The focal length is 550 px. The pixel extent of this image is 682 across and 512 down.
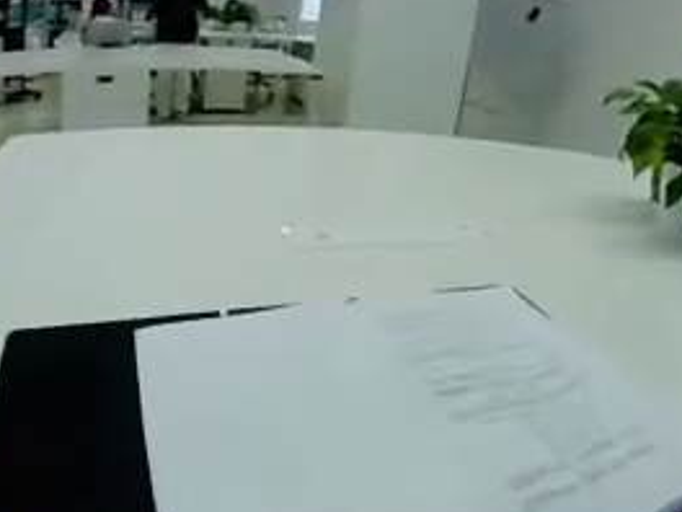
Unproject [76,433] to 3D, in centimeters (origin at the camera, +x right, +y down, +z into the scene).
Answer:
(-16.8, 10.8, 30.0)

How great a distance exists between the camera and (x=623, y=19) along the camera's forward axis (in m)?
2.63

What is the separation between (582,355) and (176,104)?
4.71m

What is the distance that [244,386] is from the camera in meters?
0.36

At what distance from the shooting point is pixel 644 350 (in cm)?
47.5

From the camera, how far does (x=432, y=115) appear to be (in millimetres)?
3112

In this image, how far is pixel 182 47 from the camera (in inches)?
123.16

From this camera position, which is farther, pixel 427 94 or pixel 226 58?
pixel 427 94

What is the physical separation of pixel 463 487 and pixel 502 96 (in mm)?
3668

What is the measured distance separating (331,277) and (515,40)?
3.38 m

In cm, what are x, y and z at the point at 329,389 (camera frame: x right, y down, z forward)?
(-0.8, 9.1, 36.6)

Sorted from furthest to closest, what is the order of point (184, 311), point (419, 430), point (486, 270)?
point (486, 270) → point (184, 311) → point (419, 430)

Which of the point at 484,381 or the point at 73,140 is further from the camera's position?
the point at 73,140

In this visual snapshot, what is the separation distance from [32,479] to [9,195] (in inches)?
20.77

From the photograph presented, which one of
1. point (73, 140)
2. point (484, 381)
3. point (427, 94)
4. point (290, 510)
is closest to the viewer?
point (290, 510)

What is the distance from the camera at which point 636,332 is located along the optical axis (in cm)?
50.7

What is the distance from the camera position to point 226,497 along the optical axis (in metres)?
0.27

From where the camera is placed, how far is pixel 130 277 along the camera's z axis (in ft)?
1.59

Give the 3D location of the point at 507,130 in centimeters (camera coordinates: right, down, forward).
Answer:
(115.0, -88.5, 359.5)

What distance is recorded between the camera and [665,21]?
7.760ft

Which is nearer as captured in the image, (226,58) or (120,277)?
(120,277)

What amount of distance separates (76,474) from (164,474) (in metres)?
0.05

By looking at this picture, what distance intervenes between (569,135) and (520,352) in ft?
10.07
